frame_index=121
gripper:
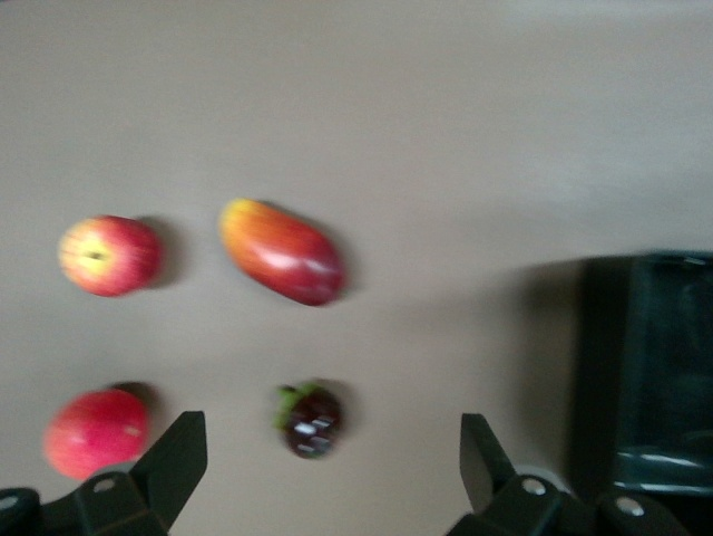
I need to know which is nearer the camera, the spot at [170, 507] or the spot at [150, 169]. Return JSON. {"result": "spot at [170, 507]"}
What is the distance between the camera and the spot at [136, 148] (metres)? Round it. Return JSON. {"result_m": 0.40}
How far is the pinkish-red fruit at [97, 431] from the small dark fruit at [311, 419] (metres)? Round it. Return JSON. {"result_m": 0.18}
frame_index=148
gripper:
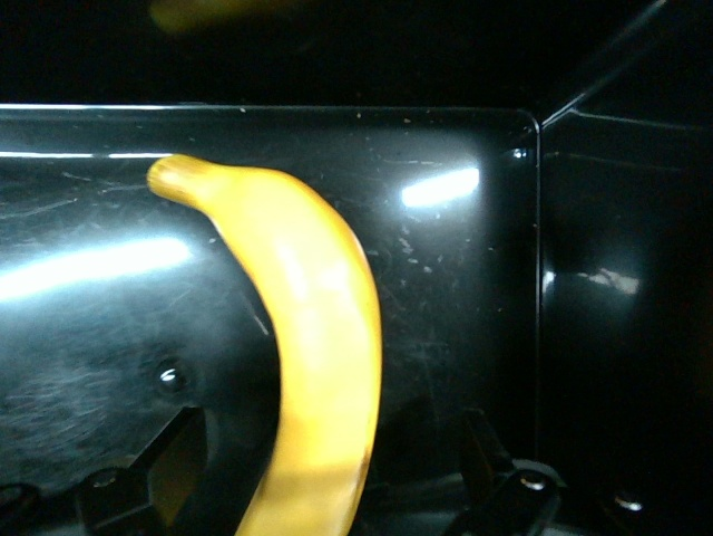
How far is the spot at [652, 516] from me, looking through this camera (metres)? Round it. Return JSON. {"result_m": 0.09}
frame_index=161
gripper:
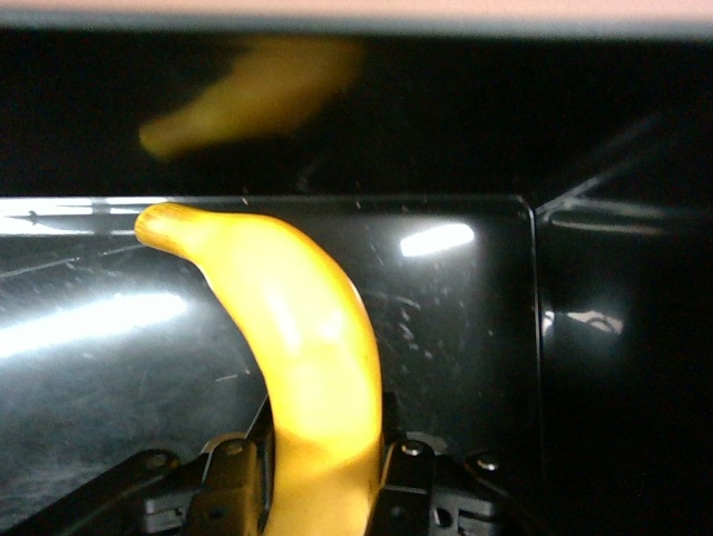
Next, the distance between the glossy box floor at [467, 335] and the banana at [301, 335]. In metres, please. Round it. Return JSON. {"result_m": 0.08}
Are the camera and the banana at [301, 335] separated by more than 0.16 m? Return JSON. {"result": false}
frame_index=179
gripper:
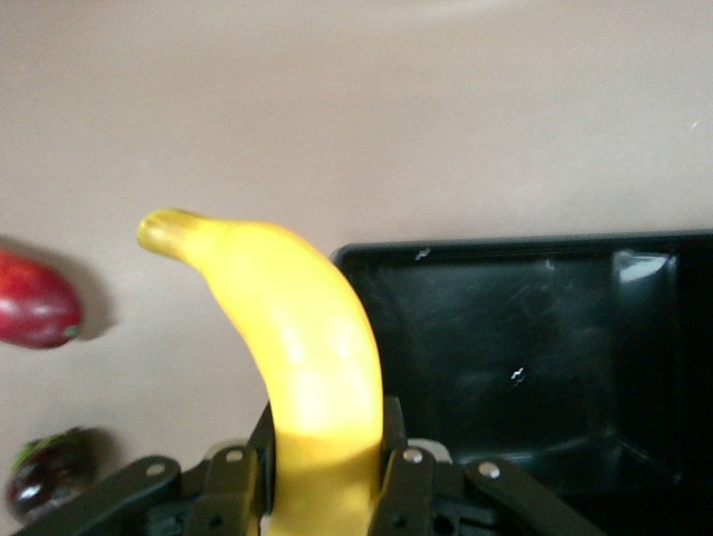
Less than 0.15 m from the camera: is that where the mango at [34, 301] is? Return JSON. {"result": false}
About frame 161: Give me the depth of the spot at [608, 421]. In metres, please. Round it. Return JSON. {"result_m": 0.14}
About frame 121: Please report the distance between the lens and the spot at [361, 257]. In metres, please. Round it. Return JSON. {"result_m": 0.40}
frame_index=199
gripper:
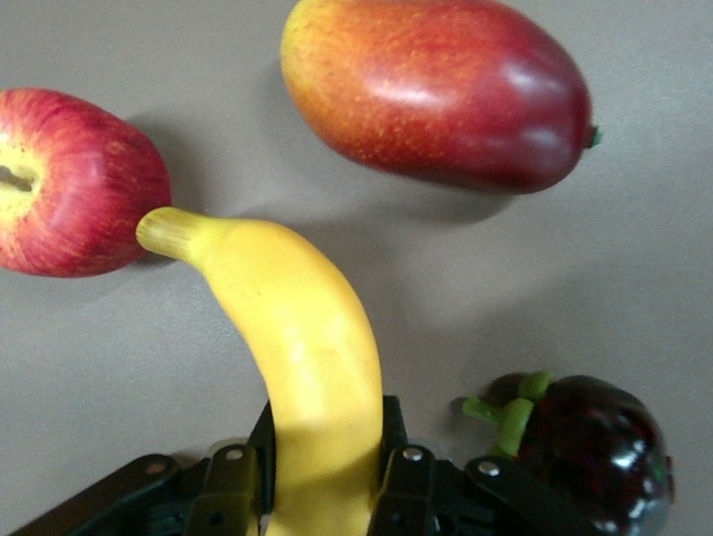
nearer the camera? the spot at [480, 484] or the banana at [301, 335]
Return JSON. {"result": "spot at [480, 484]"}
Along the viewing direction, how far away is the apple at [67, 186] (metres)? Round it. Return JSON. {"result_m": 0.14}
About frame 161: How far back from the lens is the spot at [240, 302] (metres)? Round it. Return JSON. {"result_m": 0.13}
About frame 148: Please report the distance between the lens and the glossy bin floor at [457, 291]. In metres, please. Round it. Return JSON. {"result_m": 0.18}
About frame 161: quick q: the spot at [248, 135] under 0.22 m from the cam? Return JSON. {"result": true}
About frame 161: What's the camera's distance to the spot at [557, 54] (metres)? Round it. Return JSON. {"result_m": 0.09}
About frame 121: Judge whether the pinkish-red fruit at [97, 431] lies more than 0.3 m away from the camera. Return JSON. {"result": true}
